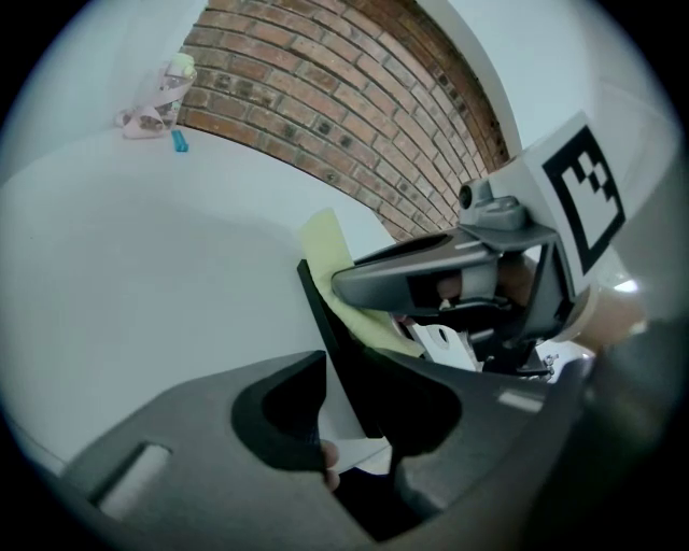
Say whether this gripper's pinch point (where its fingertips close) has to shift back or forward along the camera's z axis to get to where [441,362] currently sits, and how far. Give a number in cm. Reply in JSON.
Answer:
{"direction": "forward", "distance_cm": 8.1}

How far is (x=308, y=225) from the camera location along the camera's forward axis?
138 millimetres

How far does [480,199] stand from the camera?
0.081 m

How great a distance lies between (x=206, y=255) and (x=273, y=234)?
76 mm

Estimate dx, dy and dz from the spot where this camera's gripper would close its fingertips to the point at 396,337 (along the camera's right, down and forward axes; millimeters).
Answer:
(32, -3, 7)

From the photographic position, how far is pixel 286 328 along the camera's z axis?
0.105 m

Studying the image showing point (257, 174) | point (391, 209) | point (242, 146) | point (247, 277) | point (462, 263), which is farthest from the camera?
point (391, 209)

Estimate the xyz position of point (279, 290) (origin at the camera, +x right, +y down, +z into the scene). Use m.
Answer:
(-0.051, 0.014, 0.123)

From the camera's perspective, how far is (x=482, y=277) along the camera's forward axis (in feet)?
0.218

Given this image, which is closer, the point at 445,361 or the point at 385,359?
the point at 385,359

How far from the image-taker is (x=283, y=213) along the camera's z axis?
0.208 m

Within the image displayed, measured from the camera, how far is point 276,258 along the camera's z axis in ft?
0.470

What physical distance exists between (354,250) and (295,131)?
41.7 cm

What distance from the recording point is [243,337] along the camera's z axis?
0.275ft

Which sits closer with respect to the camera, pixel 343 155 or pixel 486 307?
pixel 486 307

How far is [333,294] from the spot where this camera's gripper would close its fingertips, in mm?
44

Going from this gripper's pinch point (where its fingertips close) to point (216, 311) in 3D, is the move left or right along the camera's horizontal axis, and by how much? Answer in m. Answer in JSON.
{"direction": "left", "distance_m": 0.086}

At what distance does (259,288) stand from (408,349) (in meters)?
0.120

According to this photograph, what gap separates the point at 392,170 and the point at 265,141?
1.426ft

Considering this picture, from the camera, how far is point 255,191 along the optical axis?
0.684 ft

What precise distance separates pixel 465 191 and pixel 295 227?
0.183m

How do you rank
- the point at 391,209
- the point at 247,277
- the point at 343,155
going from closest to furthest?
the point at 247,277 → the point at 343,155 → the point at 391,209

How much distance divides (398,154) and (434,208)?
341 mm

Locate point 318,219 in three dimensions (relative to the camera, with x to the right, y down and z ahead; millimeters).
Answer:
(-22, -46, 134)

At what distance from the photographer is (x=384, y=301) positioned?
94 millimetres

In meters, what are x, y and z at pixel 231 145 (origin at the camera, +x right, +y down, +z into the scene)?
(-0.284, -0.322, 0.299)

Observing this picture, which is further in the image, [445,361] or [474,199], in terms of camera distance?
[445,361]
